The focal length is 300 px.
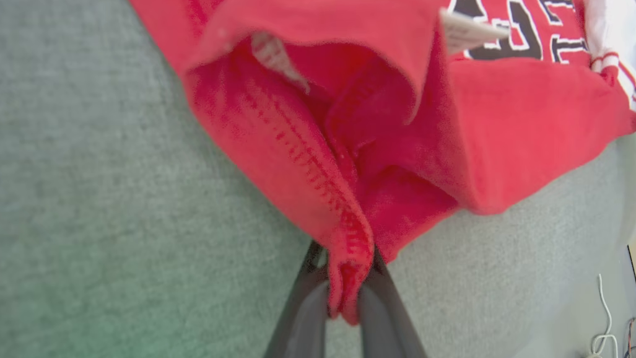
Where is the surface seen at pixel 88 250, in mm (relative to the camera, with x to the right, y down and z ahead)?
(-56, 18, 76)

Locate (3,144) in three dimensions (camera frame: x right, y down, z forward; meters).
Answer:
(-0.070, -0.008, 0.068)

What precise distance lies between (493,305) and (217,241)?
14.6 centimetres

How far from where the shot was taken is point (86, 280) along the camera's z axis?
0.247 ft

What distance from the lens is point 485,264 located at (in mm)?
153

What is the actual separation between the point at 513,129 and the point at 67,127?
0.168 metres

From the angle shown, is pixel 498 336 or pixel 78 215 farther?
pixel 498 336

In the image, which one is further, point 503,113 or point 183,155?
point 503,113

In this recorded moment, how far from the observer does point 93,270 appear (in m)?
0.076

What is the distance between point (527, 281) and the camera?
0.169m

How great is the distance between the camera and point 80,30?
3.00 inches

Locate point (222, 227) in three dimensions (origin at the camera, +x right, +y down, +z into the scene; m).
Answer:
(-0.028, 0.014, 0.091)

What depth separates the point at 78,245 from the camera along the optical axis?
0.075 meters

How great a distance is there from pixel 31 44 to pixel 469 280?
182mm

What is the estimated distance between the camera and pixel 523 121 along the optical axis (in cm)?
14.4

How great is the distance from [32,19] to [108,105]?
0.085 feet

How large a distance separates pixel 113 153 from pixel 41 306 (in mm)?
39

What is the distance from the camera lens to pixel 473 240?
0.491 ft

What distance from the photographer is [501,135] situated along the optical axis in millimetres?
137

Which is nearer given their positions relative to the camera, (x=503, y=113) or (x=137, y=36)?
(x=137, y=36)
